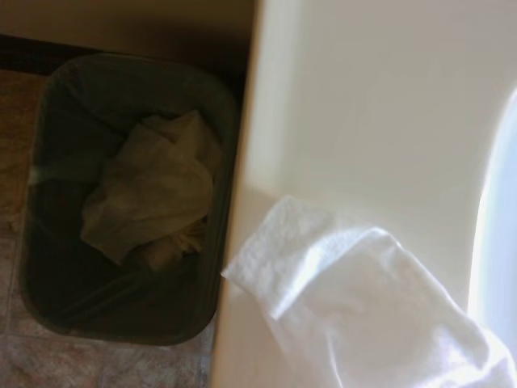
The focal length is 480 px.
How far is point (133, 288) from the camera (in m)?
0.76
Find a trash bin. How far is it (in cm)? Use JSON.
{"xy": [122, 195], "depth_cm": 75.7}
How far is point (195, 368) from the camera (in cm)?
103.0
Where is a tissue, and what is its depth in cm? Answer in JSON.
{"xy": [363, 307], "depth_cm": 20.0}
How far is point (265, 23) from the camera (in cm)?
20.1
